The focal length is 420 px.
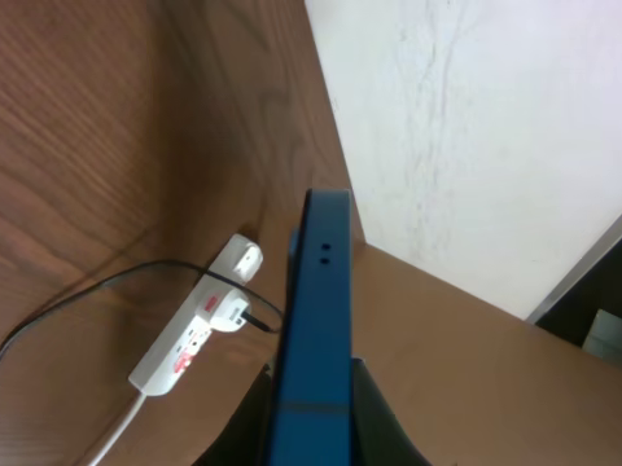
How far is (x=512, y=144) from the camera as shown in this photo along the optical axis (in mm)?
424

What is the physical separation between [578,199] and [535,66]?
17.1cm

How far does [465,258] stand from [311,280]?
67.3 cm

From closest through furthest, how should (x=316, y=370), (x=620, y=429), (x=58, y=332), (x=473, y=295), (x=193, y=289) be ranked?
(x=316, y=370) → (x=58, y=332) → (x=193, y=289) → (x=620, y=429) → (x=473, y=295)

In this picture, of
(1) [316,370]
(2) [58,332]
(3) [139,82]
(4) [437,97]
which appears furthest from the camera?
(4) [437,97]

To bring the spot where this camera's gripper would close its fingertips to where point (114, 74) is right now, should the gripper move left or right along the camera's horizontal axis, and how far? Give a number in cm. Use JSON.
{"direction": "left", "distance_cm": 13.8}

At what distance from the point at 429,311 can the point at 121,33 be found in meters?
0.719

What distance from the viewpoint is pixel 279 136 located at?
49.2 cm

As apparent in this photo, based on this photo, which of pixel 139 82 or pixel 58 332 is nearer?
pixel 139 82

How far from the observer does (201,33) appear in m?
0.339

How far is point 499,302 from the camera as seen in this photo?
30.92 inches

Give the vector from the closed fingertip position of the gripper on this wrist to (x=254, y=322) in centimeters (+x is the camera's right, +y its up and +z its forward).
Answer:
(-6.4, -6.9, 38.7)

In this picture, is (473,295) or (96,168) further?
(473,295)

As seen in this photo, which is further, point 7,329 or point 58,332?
point 58,332

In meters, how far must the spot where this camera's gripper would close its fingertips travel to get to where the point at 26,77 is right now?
0.264

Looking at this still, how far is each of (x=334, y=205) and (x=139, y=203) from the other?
0.978 feet

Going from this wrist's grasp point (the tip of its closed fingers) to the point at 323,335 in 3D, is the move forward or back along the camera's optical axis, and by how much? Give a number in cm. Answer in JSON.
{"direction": "back", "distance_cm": 1.7}

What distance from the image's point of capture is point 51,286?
0.330 metres

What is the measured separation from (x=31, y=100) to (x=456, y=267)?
68.1 cm

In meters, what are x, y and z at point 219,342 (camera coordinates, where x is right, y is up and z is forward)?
(-0.130, -0.156, 0.601)

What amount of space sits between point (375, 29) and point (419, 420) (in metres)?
0.646

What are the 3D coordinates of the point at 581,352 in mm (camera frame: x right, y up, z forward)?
(476, -211, 731)

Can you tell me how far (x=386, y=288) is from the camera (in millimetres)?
878

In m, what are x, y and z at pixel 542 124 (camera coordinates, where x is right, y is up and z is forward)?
(0.212, 0.099, 0.382)

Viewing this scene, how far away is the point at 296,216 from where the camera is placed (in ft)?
2.040

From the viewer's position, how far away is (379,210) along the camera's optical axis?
29.71 inches

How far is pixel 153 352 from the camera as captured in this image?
462mm
